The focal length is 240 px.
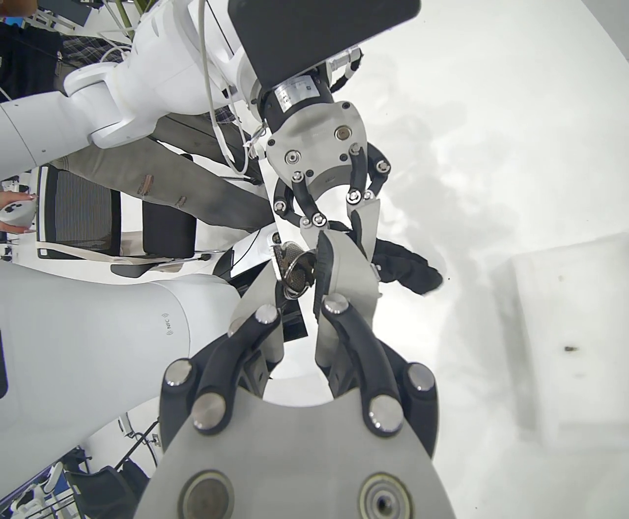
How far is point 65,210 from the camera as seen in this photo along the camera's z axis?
1.042 metres

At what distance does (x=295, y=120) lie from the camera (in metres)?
0.163

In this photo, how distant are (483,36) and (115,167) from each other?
825 millimetres

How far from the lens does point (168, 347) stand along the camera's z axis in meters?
0.391

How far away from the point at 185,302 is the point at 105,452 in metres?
3.577

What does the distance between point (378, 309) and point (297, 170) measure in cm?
33.0

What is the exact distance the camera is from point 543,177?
0.286 metres

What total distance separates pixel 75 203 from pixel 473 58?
1.525m

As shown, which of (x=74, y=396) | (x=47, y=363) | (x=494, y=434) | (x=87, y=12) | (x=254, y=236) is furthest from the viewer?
(x=87, y=12)

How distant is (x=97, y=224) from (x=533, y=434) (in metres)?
1.639

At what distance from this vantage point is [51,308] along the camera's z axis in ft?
0.860

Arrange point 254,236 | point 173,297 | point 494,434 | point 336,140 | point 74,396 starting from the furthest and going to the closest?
point 254,236
point 173,297
point 494,434
point 74,396
point 336,140

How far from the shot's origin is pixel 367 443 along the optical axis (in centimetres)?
5.4

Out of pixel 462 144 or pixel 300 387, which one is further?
pixel 300 387

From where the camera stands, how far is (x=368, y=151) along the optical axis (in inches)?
6.53

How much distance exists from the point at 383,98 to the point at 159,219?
1.111 metres

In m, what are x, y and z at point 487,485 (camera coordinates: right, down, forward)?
(0.292, 0.362, 0.315)

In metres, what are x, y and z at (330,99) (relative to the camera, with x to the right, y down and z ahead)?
(0.021, -0.111, 0.167)

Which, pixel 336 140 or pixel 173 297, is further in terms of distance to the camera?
pixel 173 297

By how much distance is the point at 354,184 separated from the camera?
157 millimetres

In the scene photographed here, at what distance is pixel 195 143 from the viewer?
75.8 cm

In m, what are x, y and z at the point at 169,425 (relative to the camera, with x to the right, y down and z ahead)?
(-0.035, 0.046, 0.060)

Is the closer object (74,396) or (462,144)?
(74,396)
